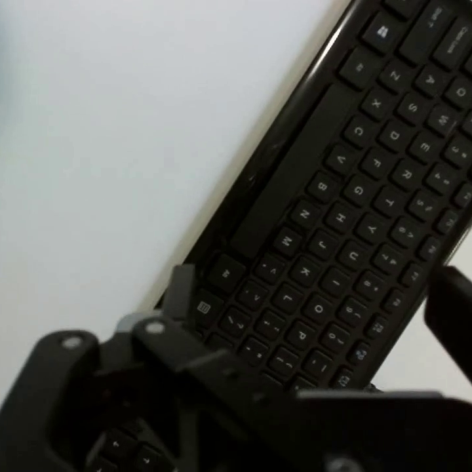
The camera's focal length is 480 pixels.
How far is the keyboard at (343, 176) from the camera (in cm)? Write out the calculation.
Real size ≈ 13.5 cm
Edges: (270, 127), (454, 250)
Apparent size = √((454 - 270)² + (250 - 127)²) = 221 px
Distance from the camera = focal length × real size / apparent size = 480 × 13.5 / 221 = 29.3 cm
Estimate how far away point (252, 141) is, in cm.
28.7
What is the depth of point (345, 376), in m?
0.289
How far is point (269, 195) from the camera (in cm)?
27.7
